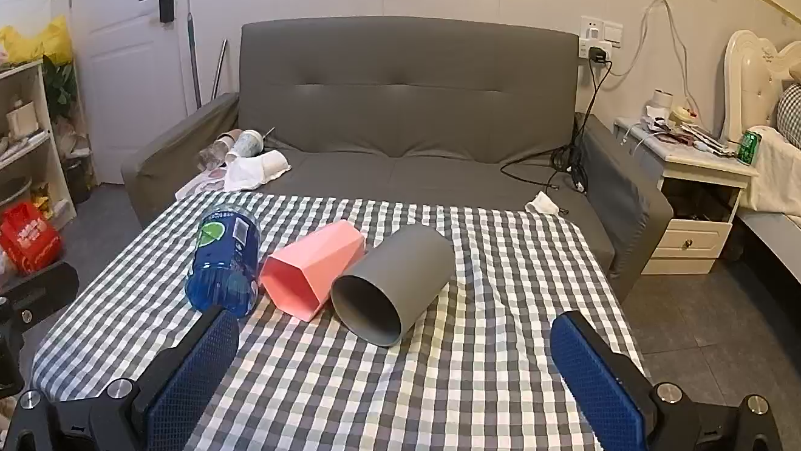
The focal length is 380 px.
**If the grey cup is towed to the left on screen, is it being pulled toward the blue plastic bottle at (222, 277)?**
Yes.

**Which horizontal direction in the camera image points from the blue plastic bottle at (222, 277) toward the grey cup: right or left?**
Right.

